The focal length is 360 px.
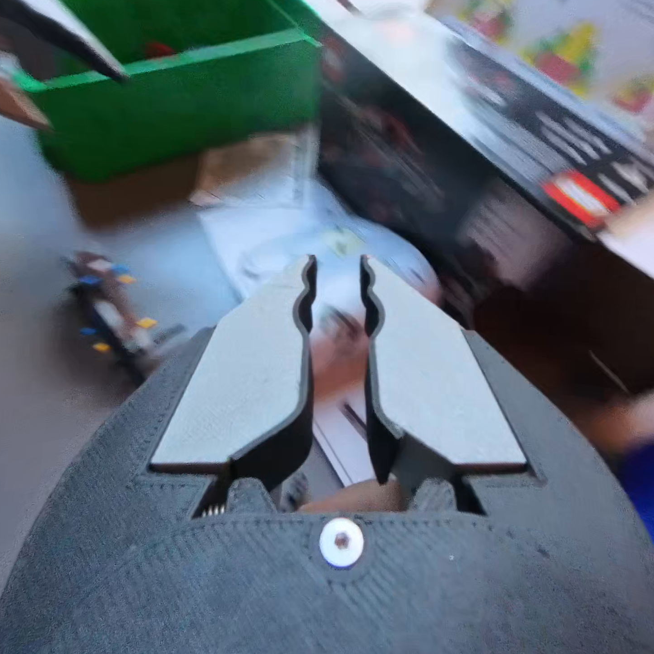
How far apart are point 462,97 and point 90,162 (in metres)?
0.333

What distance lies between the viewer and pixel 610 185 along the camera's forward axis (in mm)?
189

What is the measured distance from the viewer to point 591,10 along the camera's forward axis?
244 mm

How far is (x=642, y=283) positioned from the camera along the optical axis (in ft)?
0.733

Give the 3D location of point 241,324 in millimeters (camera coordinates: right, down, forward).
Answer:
(-22, -1, 98)

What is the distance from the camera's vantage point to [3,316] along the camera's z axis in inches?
11.54

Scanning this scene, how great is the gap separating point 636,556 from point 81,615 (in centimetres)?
7.4

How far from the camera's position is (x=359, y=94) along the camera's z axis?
26.4 centimetres

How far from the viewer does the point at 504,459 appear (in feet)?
0.217

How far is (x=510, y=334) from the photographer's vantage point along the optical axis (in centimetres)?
29.9

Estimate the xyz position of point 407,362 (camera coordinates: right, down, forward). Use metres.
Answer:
(0.019, 0.008, 0.086)

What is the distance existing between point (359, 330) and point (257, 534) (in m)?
0.222

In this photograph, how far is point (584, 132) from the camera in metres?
0.212

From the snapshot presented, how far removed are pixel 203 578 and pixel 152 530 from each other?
0.013 metres

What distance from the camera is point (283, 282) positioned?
114 mm

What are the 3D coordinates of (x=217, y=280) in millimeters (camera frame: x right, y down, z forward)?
(-95, -43, 316)

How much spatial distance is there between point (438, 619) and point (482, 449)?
0.029 m
